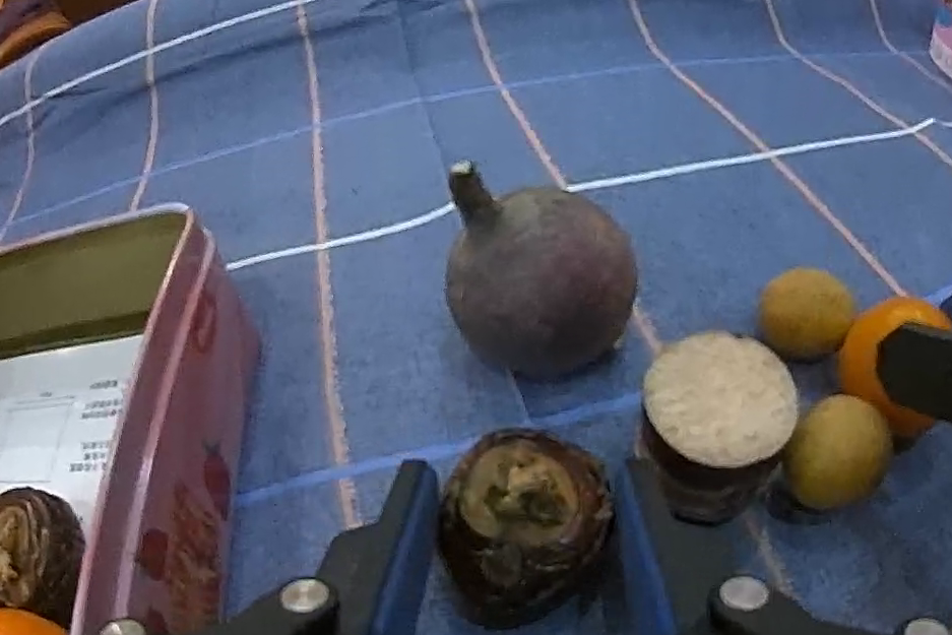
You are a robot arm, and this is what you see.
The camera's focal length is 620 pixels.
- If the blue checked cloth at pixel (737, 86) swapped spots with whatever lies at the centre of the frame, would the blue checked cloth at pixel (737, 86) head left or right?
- Left
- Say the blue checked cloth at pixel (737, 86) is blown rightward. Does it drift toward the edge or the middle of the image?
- The edge
